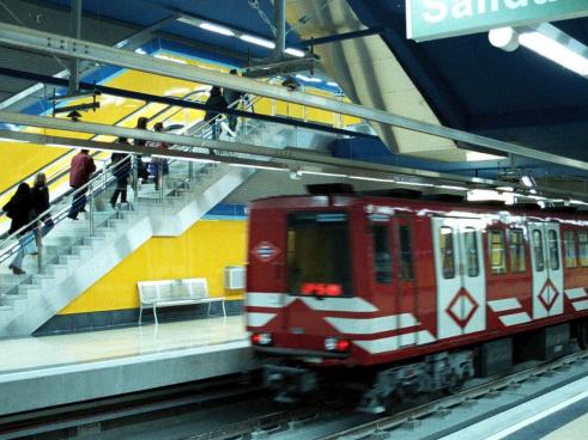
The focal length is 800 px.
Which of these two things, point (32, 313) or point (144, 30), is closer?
point (32, 313)

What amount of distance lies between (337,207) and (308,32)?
417cm

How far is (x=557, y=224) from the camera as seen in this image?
13381mm

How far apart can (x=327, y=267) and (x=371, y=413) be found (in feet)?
6.75

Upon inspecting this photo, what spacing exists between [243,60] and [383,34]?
9.13 meters

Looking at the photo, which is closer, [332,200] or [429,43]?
[332,200]

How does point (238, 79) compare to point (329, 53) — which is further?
point (329, 53)

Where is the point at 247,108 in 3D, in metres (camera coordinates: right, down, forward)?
(-1.13, -2.70, 19.31)

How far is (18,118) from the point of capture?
329 inches

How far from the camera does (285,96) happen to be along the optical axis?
7.68 m

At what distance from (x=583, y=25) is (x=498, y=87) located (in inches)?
113

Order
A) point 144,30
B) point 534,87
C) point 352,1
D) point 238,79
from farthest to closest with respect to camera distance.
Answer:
point 144,30 → point 534,87 → point 352,1 → point 238,79

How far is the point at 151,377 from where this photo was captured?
965cm

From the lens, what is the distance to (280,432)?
931cm

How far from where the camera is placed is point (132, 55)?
20.6ft

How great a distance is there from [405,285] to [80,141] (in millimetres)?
4203

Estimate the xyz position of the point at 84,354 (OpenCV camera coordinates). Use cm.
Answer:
(-271, 175, 1039)

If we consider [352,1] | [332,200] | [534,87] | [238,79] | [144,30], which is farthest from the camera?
[144,30]

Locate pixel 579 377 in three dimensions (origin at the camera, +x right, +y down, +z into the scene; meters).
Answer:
(4.36, 2.41, 12.27)

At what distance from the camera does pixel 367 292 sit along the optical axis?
28.9 feet

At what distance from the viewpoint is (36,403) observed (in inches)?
331

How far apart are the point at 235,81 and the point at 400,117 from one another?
2796mm

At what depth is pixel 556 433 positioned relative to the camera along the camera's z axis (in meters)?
7.05
